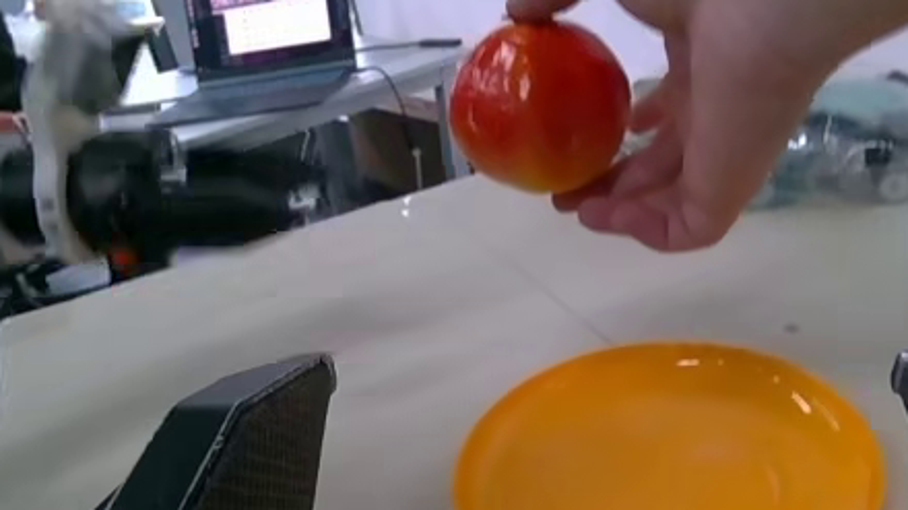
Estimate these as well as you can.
For the apple, the width is 60mm.
The straight-line distance between the apple and the plate is 209mm.
